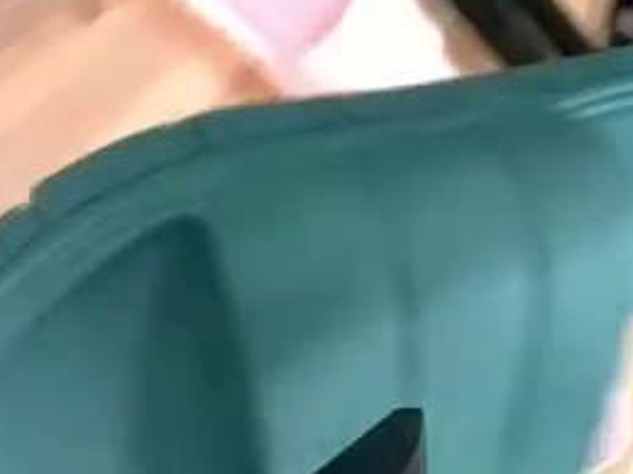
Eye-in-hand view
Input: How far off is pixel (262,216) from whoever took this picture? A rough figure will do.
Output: about 13 centimetres
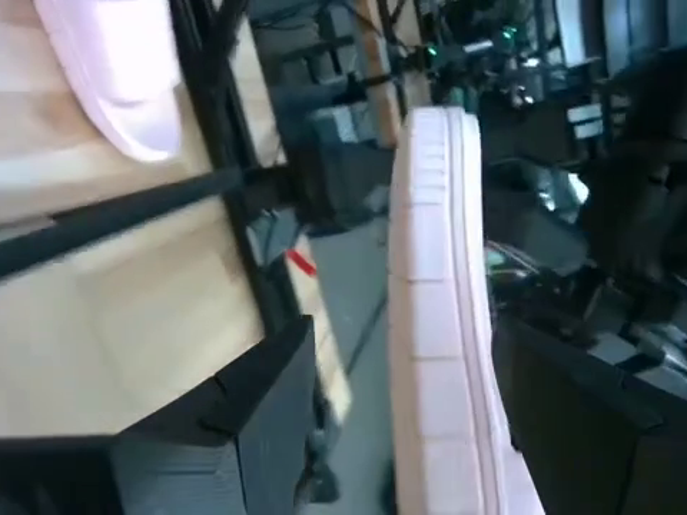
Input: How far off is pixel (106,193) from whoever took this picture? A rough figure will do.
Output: about 39 centimetres
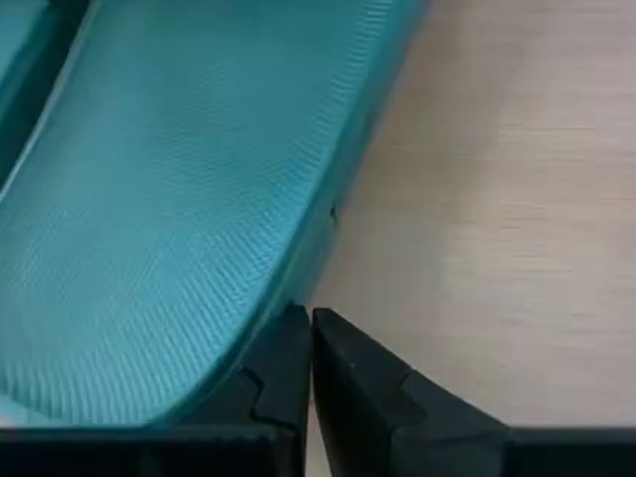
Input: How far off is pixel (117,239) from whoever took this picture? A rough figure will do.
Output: about 10 centimetres
